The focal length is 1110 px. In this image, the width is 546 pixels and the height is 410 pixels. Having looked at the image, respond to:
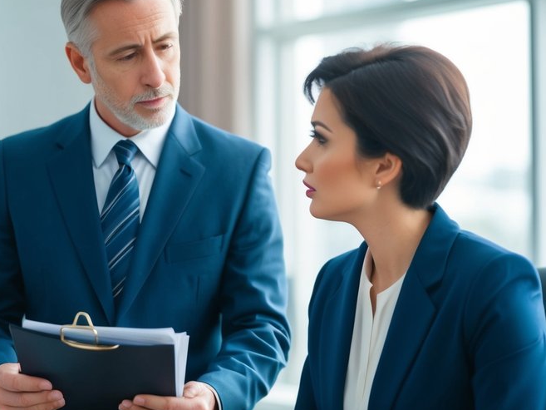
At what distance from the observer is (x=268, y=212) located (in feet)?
7.26

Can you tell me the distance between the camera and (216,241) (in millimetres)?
2145

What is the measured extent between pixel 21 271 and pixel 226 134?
502 mm

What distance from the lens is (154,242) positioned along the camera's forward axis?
2.10m

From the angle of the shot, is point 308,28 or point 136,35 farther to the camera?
point 308,28

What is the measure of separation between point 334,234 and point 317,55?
72cm

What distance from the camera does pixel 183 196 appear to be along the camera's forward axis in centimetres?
215

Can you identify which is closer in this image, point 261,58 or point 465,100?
point 465,100

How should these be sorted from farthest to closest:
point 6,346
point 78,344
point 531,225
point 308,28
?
point 308,28
point 531,225
point 6,346
point 78,344

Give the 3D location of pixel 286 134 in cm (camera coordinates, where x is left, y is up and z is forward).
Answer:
(-5, 29, 459)

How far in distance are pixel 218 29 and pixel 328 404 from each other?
2831 mm

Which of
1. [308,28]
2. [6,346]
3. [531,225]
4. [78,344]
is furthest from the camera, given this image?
[308,28]

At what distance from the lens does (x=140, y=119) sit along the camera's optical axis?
2.16 metres

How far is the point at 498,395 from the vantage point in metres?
1.57

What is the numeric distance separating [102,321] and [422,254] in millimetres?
678

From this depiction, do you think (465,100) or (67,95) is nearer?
(465,100)

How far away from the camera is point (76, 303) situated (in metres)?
2.11

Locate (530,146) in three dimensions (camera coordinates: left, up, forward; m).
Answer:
(-0.82, 0.18, 3.62)

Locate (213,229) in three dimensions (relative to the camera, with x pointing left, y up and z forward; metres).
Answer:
(0.12, -0.05, 2.16)

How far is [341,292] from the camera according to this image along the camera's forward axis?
188 centimetres

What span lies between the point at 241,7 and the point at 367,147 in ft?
8.98

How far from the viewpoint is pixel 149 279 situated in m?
2.10

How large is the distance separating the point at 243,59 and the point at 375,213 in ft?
8.87
